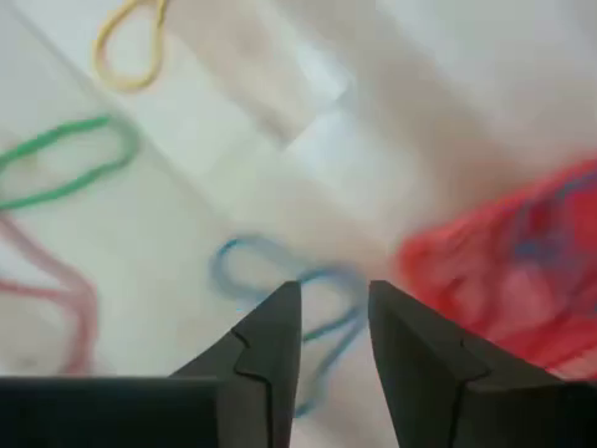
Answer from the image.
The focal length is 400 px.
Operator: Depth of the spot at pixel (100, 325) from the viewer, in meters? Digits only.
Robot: 0.196
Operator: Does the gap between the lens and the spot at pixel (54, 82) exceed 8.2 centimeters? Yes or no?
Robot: yes
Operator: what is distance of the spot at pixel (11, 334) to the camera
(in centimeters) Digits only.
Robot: 19.4
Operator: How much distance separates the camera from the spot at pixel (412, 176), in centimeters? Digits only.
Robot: 20.1
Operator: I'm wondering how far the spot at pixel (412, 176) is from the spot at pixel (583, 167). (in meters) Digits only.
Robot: 0.090
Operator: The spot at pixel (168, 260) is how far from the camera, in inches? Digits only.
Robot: 7.7
